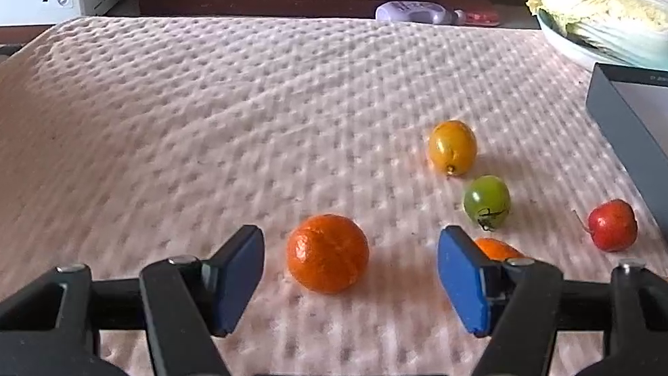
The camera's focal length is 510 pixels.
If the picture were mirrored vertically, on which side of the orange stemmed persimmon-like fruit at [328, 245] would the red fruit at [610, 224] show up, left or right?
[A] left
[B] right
[B]
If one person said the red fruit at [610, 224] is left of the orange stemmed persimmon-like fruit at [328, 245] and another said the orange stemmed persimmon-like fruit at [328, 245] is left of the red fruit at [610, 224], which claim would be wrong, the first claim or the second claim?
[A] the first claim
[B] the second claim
[A]
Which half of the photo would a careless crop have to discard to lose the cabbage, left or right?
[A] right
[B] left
[A]
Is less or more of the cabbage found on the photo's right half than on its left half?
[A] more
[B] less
[A]
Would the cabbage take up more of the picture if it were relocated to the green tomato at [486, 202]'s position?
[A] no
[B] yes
[B]
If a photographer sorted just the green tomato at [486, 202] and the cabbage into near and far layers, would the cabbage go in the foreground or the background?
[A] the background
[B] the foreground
[A]
